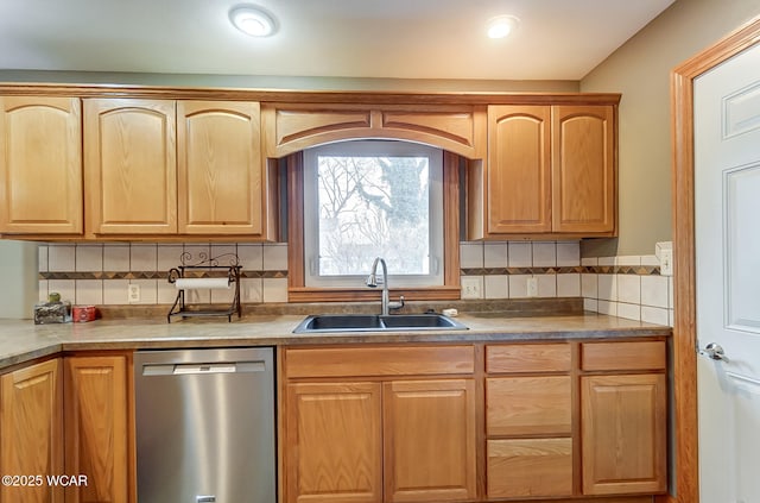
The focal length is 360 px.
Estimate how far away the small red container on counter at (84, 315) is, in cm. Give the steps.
Edges: (71, 313), (97, 313)
Physical size ≈ 14.4 cm
Size in the image = 97 - 71 = 26 px
Distance from the camera = focal length · physical size / size in the image = 360 · 14.4 / 26 = 199.4 cm
